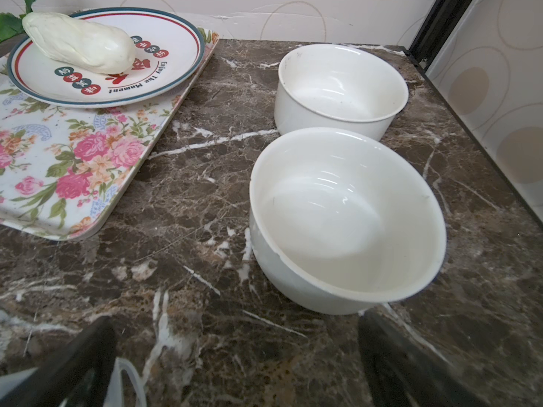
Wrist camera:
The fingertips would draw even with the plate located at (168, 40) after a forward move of 29 cm.
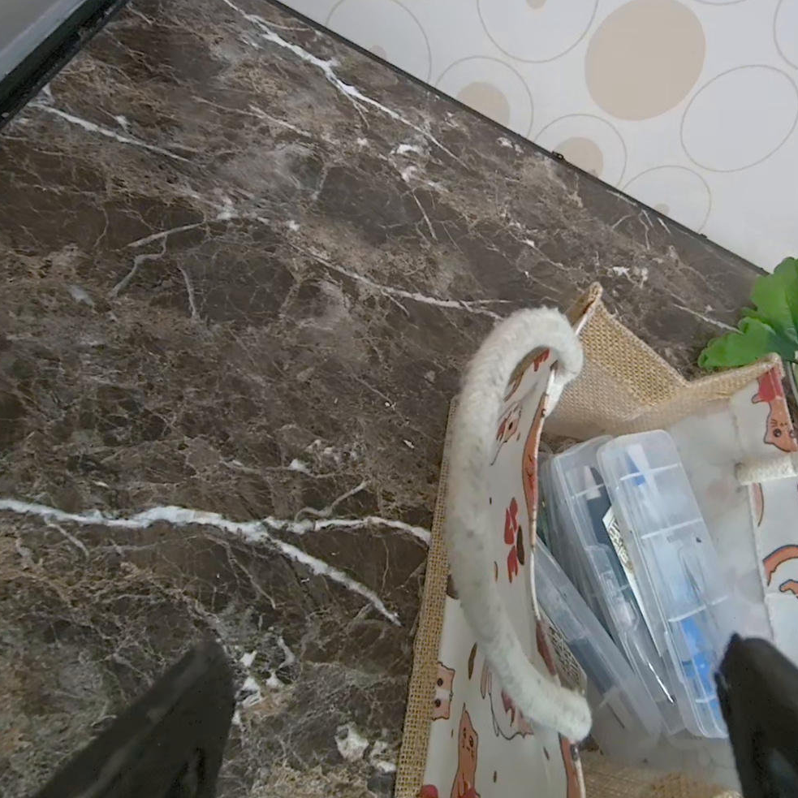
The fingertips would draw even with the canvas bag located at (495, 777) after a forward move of 6 cm.
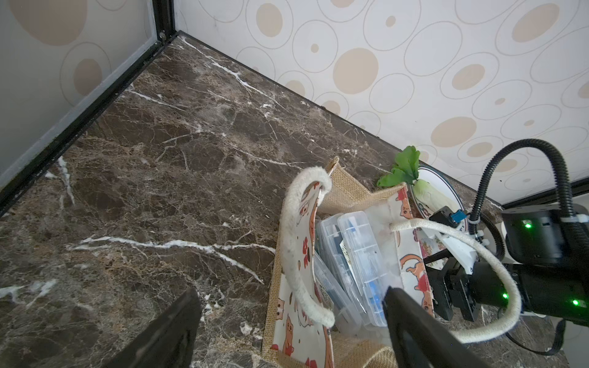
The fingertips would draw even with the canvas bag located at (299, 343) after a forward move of 6 cm.
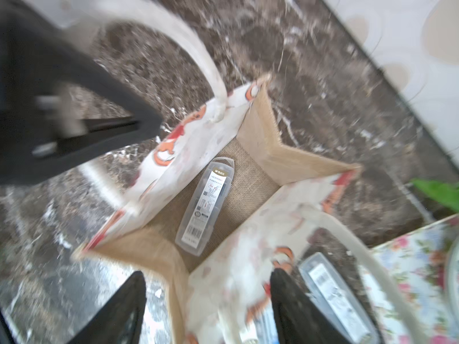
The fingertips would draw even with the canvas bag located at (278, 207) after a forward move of 14 cm.
